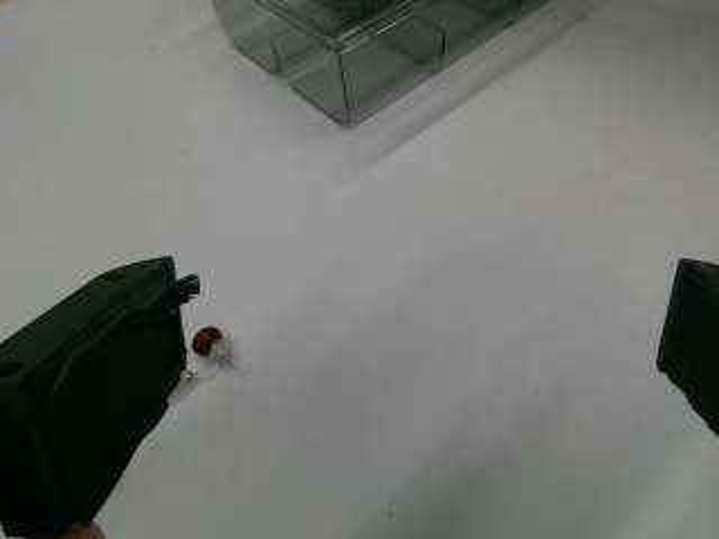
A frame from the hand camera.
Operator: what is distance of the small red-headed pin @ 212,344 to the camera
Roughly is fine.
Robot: 18 cm.
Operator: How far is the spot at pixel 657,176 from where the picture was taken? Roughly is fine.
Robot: 20 cm.
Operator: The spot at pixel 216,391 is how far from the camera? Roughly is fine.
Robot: 17 cm.
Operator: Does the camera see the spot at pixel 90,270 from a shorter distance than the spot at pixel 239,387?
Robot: No.
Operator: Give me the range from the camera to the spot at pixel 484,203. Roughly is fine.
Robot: 21 cm.
